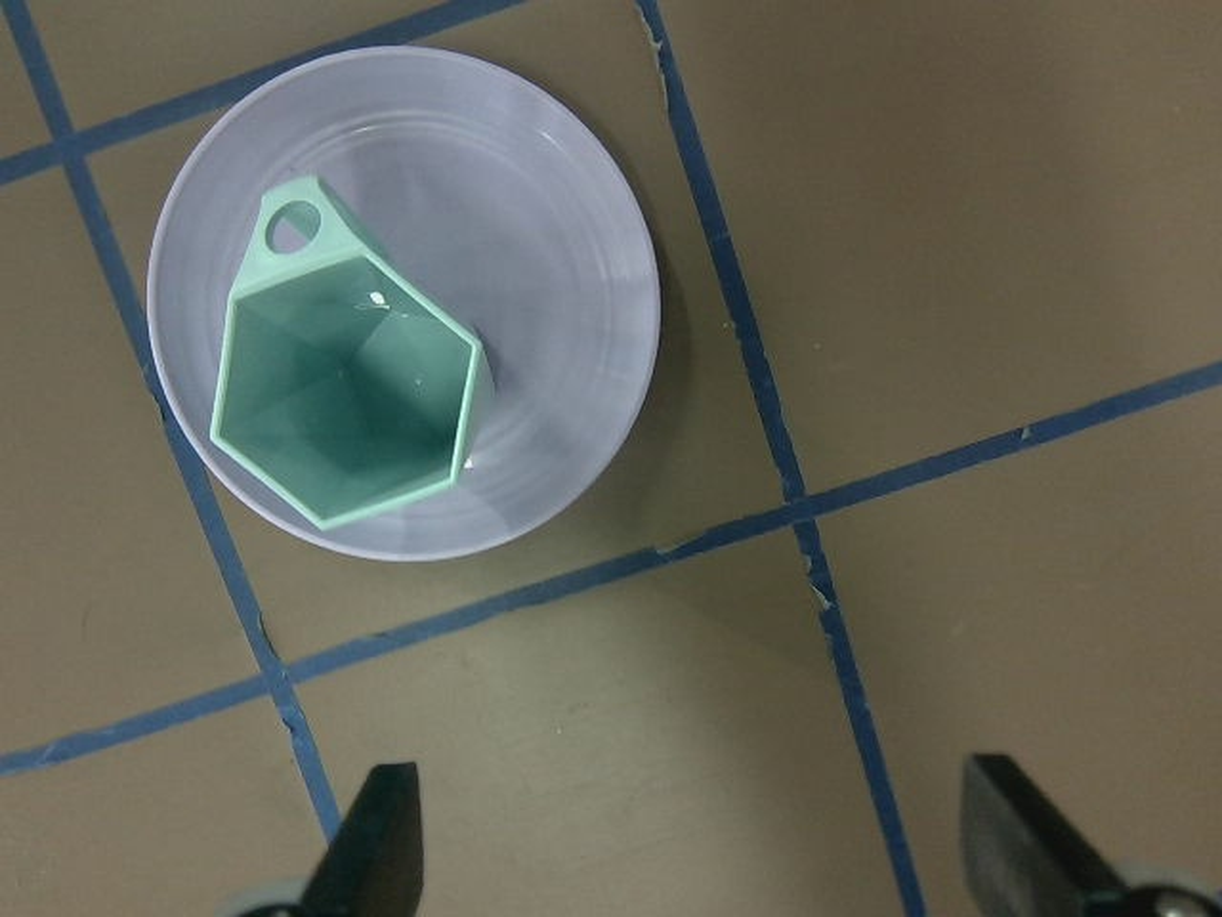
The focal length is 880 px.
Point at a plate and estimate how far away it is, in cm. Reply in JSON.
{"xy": [499, 205], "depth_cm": 41.1}
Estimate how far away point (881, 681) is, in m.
0.433
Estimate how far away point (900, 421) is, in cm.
42.1
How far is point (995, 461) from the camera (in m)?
0.423
